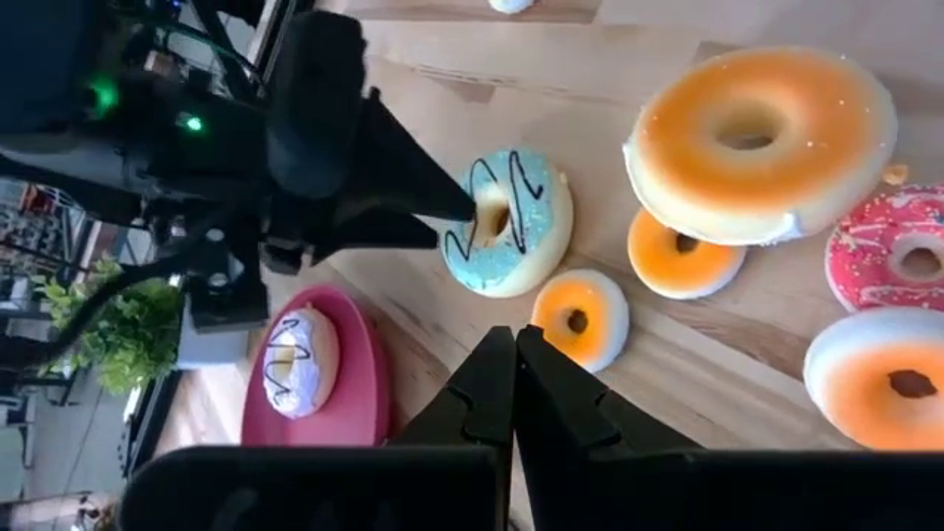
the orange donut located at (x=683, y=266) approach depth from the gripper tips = 3.5 inches
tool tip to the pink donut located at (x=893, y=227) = 5.4 inches
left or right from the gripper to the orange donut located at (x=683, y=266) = right
